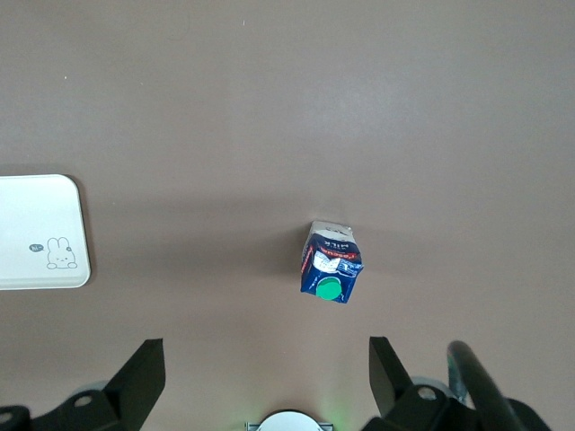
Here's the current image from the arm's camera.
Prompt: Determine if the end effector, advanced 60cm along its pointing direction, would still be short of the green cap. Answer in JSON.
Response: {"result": false}

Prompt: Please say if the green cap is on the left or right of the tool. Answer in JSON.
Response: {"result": "right"}

